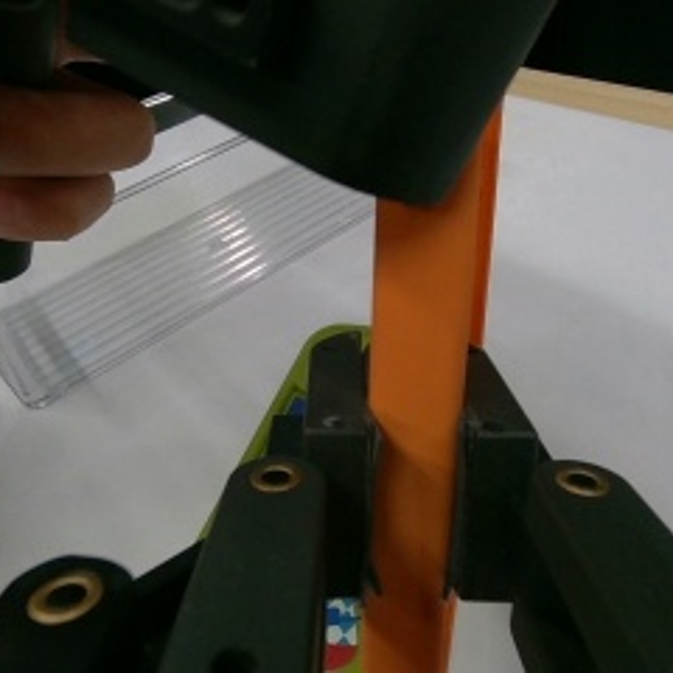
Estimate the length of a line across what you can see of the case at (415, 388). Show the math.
Physical span ≈ 1.2 cm
Endpoints: (368, 384), (463, 392)
Span in pixels = √((463 − 368)² + (392 − 384)²) = 95 px
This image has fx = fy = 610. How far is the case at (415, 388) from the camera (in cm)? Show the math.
Depth = focal length × physical span ÷ span in pixels = 610 × 1.2 ÷ 95 = 7.7 cm
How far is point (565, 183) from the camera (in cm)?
33.3
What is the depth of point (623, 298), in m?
0.257
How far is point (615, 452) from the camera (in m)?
0.203
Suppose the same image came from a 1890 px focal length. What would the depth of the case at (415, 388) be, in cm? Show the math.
Depth = focal length × physical span ÷ span in pixels = 1890 × 1.2 ÷ 95 = 23.9 cm
